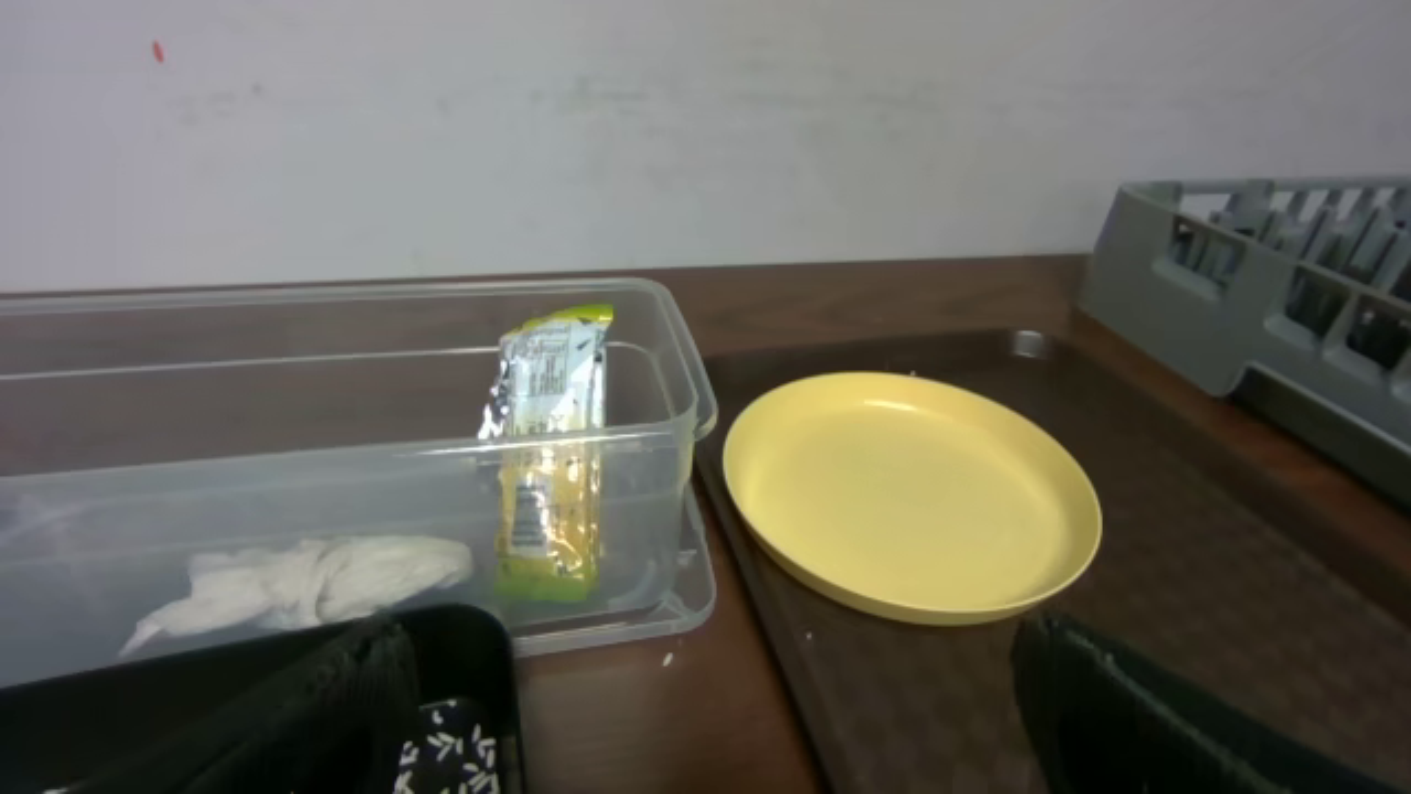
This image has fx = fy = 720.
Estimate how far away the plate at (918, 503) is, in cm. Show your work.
Physical span ≈ 18.0 cm
Edge pixels: (726, 447), (1095, 552)
Span in the image = √((1095 - 726)² + (552 - 447)²) = 384 px
Depth = focal length × physical span / span in the image = 720 × 18.0 / 384 = 33.8 cm
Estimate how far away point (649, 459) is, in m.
0.251
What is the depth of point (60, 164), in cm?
48.8
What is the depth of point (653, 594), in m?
0.296
